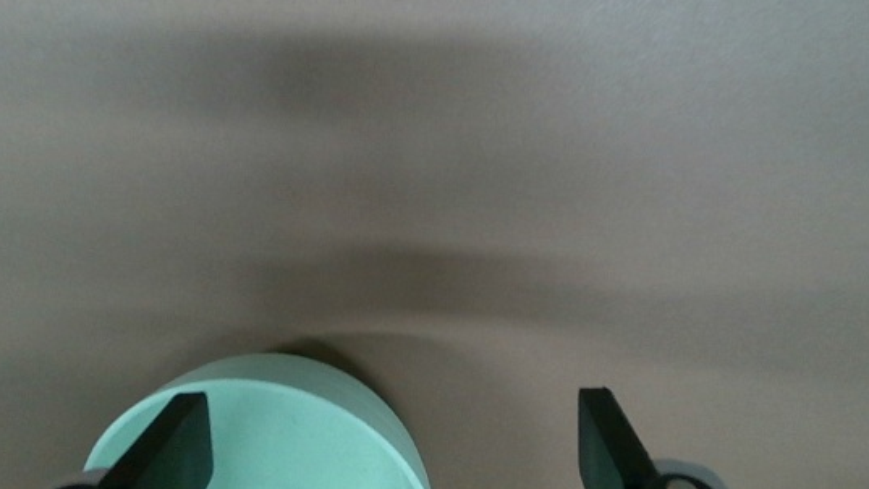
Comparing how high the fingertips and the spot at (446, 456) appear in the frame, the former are higher.
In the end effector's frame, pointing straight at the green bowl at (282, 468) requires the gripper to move down.
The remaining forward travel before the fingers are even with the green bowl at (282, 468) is 101mm.
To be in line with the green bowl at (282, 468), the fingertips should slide 56mm to the left.
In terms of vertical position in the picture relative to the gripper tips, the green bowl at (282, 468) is further down.
